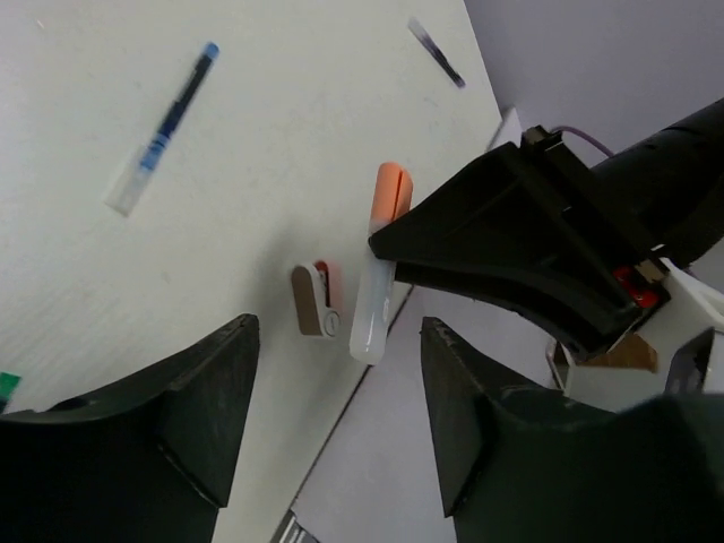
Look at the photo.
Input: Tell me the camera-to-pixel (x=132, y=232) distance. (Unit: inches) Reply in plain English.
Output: 10.6 inches.
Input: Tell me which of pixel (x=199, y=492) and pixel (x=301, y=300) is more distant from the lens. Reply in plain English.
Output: Pixel (x=301, y=300) sits farther back.
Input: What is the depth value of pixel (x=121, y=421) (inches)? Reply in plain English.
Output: About 2.5 inches.
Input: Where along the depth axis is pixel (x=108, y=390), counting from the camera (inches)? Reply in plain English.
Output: Roughly 3.3 inches from the viewpoint.
